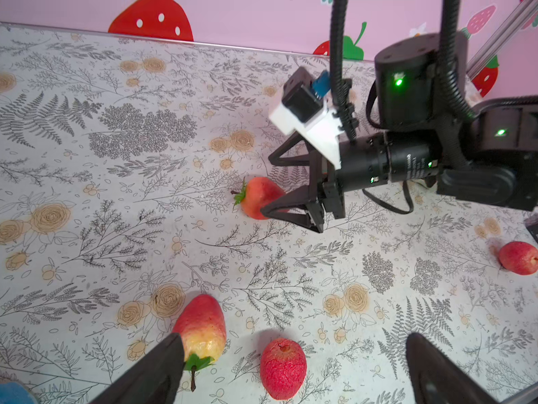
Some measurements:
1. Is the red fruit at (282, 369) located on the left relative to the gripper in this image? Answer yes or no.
yes
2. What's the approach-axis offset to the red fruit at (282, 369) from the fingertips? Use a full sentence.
To be level with the red fruit at (282, 369), the gripper must still advance 0.086 m.
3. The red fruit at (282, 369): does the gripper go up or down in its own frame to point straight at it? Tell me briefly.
Go down.
